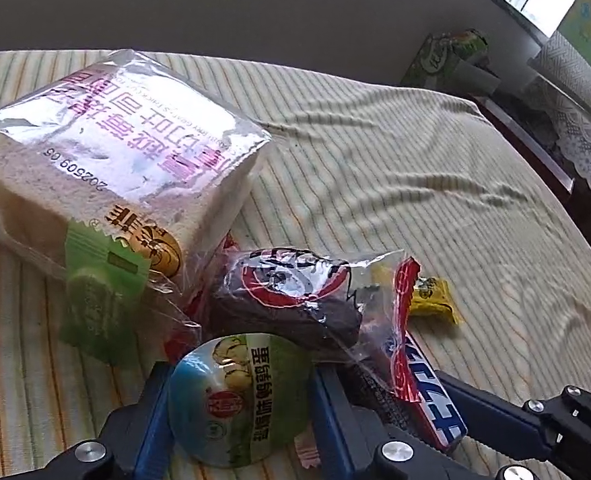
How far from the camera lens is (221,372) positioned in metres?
0.104

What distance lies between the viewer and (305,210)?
20.0cm

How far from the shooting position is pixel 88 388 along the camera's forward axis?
105mm

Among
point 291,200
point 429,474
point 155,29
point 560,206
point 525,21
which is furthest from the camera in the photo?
point 525,21

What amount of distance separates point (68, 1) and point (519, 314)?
682 millimetres

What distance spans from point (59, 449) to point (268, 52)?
0.762 metres

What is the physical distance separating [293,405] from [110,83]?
5.21 inches

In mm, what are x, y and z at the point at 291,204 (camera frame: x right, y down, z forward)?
(-2, -17, 200)

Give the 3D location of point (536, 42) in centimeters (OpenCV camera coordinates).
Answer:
(72.2, -58.5, 96.9)

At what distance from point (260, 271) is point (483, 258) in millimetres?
177

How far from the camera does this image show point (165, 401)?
0.095 meters

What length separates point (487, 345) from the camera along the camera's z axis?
7.54 inches

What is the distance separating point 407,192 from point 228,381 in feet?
0.603

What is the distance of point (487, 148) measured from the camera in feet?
1.245

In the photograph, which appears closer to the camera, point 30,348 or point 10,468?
point 10,468

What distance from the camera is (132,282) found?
9.9 centimetres

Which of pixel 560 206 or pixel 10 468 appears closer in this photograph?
pixel 10 468

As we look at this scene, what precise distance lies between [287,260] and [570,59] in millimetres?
1402

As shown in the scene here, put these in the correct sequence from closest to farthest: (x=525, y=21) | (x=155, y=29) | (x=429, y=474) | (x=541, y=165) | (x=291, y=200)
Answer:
(x=429, y=474) < (x=291, y=200) < (x=155, y=29) < (x=541, y=165) < (x=525, y=21)

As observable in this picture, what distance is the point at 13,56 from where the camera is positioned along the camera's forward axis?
193 mm

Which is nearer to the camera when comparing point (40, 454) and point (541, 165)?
point (40, 454)

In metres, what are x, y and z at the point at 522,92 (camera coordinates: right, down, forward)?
(0.734, -0.474, 1.122)

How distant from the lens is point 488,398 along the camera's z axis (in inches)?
5.19
